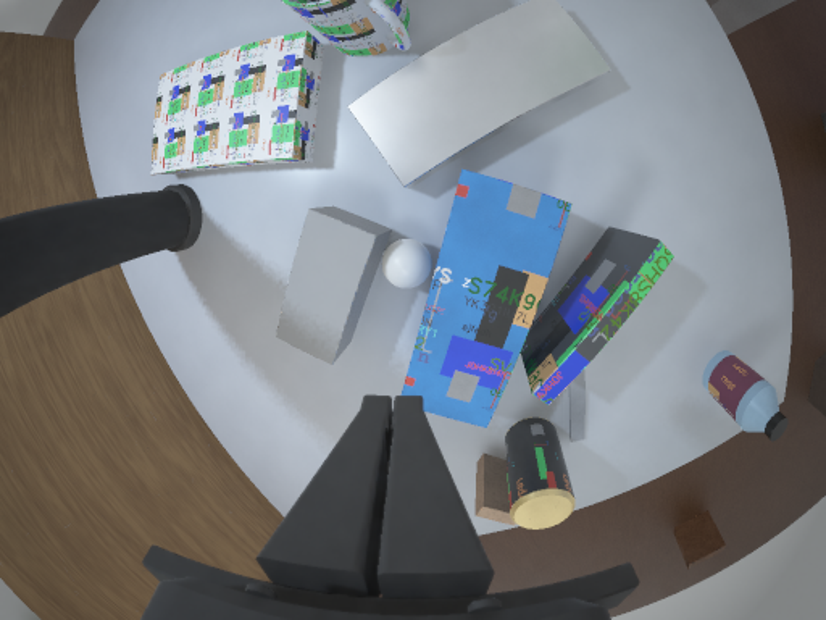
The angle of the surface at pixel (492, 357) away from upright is 90 deg.
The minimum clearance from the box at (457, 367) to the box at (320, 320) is 0.055 m.
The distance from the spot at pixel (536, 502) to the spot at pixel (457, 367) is 0.154 m.
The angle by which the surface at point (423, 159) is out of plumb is 90 deg.
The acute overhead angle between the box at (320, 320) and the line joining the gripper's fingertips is 68 deg.
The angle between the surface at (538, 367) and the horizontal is 90 deg.
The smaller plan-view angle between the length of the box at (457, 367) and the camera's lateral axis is 76 deg.
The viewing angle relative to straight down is 21 deg.
